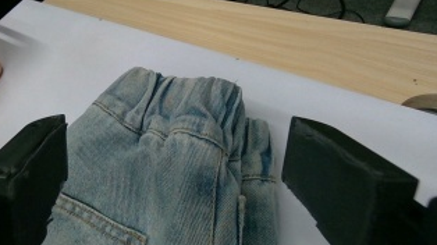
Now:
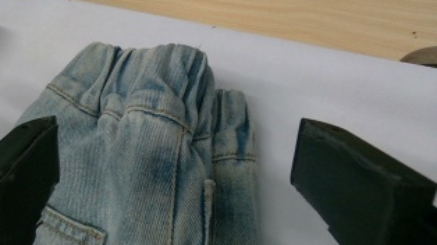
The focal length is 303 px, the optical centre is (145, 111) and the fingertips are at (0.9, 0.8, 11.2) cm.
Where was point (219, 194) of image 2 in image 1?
[245, 209]
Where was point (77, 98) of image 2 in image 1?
[122, 115]
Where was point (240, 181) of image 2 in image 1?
[264, 199]
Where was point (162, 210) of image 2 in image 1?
[204, 219]
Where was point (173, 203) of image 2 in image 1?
[213, 214]
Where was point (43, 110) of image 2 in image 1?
[92, 124]
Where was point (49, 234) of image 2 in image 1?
[96, 234]
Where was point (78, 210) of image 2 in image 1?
[122, 215]
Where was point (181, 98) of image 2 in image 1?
[220, 124]
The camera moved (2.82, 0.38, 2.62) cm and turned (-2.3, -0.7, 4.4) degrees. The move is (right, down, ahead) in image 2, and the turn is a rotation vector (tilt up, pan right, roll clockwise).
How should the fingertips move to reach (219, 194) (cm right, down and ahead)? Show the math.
Match in image 1: (245, 209)
Lens distortion: small
Corrected for the turn = (245, 209) rotated by (2.3, 0.7, -4.4) degrees = (255, 188)
Disparity in x = 255 - 219 = 36 px
Pixels from centre = 255 - 145 = 110 px
Depth = (focal length · move right - pixels from centre · move ahead) / disparity = (303 · 2.82 - 110 · 2.62) / 36 = (854.46 - 288.2) / 36 = 566.26 / 36 = 15.7 cm
Right of the camera = (x - centre x) · depth / focal length = (219 - 145) · 15.7 / 303 = 3.8 cm
Down from the camera = (y - centre y) · depth / focal length = (194 - 111) · 15.7 / 303 = 4.3 cm
From the fingertips = (right, down, depth) - fingertips = (3.8, 4.3, 15.7) - (0.9, 0.8, 11.2) = (2.9, 3.5, 4.5) cm
Would closing now pinch that exact spot? no
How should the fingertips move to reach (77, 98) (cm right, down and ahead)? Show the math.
Match in image 1: (122, 115)
Lens distortion: small
Corrected for the turn = (122, 115) rotated by (2.3, 0.7, -4.4) degrees = (126, 104)
Disparity in x = 126 - 77 = 49 px
Pixels from centre = 126 - 145 = -19 px
Depth = (focal length · move right - pixels from centre · move ahead) / disparity = (303 · 2.82 - (-19) · 2.62) / 49 = (854.46 - (-49.78)) / 49 = 904.24 / 49 = 18.5 cm
Right of the camera = (x - centre x) · depth / focal length = (77 - 145) · 18.5 / 303 = -4.2 cm
Down from the camera = (y - centre y) · depth / focal length = (98 - 111) · 18.5 / 303 = -0.8 cm
From the fingertips = (right, down, depth) - fingertips = (-4.2, -0.8, 18.5) - (0.9, 0.8, 11.2) = (-5.1, -1.6, 7.3) cm
Would closing now pinch that exact spot? no
